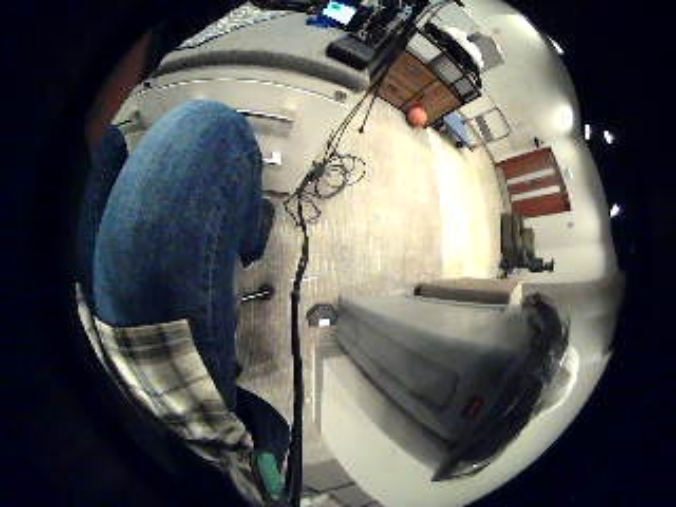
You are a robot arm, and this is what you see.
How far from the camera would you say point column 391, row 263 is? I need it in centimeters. 76.8 centimeters
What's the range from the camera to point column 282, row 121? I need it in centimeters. 23.8 centimeters
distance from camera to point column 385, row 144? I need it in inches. 33.8 inches
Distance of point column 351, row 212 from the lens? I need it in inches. 28.3 inches
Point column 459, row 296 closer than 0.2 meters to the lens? no
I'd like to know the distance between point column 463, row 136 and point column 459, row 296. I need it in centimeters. 157.0 centimeters
